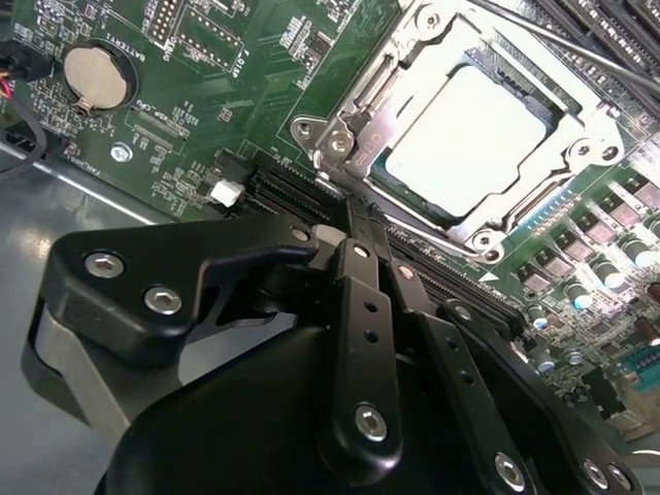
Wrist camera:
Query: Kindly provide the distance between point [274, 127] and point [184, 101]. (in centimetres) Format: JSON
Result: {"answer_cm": 3.2}
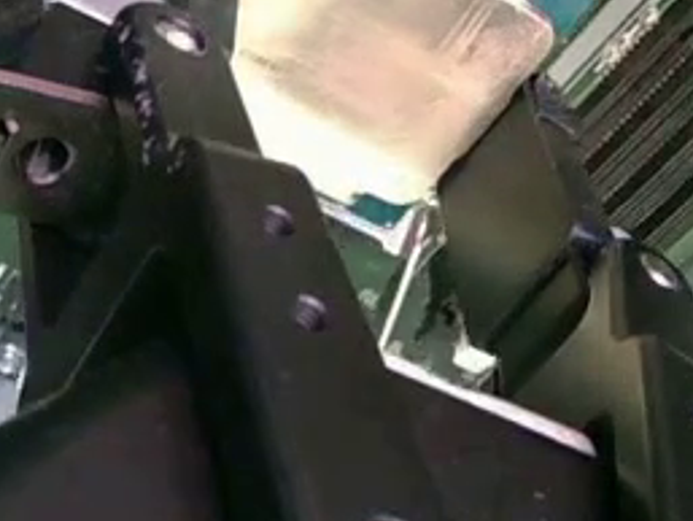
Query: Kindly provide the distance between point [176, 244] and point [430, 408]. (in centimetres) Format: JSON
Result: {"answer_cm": 2.4}
